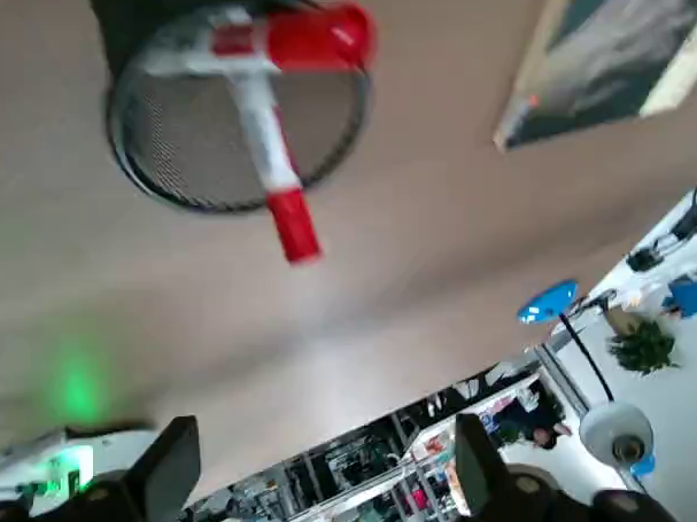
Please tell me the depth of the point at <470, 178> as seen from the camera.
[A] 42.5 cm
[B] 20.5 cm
[A] 42.5 cm

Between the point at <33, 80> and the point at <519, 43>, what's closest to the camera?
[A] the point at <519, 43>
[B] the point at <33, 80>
[B] the point at <33, 80>

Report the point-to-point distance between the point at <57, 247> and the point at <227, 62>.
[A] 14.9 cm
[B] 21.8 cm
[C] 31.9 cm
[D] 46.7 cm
[B] 21.8 cm

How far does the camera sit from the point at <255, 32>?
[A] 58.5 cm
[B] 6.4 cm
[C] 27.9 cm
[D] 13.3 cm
[D] 13.3 cm

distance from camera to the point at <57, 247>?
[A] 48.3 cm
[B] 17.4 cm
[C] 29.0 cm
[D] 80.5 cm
[C] 29.0 cm

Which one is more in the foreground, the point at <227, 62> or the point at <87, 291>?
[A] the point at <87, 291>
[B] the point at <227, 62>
[B] the point at <227, 62>

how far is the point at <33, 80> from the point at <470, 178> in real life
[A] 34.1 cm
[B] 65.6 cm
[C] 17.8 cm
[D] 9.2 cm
[A] 34.1 cm

